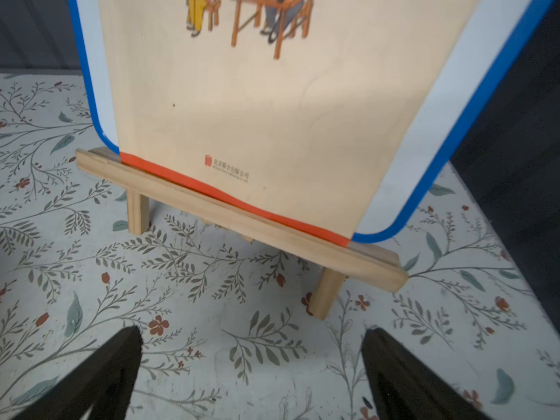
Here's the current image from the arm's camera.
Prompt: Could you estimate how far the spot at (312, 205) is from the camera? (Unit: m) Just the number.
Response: 0.135

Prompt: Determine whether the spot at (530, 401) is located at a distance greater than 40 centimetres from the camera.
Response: no

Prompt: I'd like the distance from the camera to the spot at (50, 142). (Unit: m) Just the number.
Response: 0.264

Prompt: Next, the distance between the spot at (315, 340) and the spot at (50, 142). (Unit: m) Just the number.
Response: 0.371

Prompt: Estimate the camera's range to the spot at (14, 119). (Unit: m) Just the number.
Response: 0.273

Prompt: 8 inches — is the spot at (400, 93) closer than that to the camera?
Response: yes

